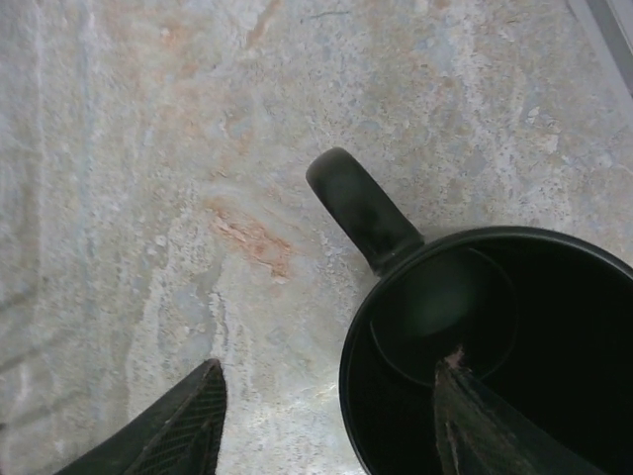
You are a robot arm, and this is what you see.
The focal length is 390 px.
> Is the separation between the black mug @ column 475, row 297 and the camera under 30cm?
Yes
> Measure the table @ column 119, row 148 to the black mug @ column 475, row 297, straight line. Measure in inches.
About 7.6in apart.
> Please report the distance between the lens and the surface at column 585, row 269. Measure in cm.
Looks like 9.9cm.
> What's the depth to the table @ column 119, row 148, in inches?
Maybe 7.9in.
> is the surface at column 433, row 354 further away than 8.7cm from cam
Yes
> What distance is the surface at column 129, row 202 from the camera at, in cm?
Its depth is about 20.2cm.
